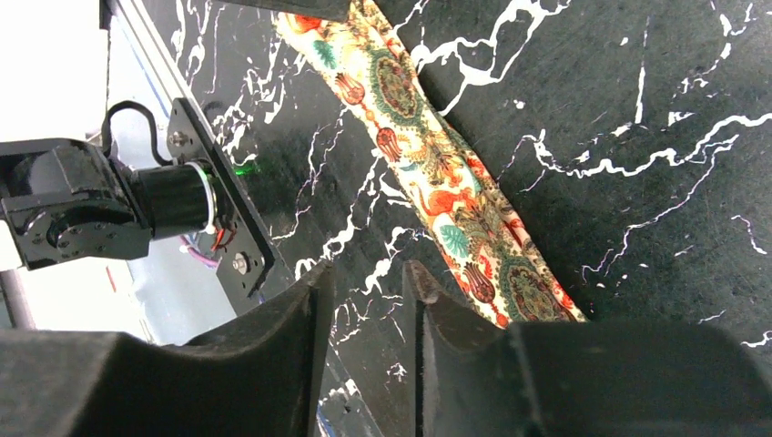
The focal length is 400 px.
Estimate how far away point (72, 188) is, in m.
0.260
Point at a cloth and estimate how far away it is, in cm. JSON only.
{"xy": [355, 52], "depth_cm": 18.6}
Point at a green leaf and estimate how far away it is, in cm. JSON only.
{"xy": [454, 238], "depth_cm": 17.7}
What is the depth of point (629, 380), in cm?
3.1
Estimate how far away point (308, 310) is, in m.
0.097
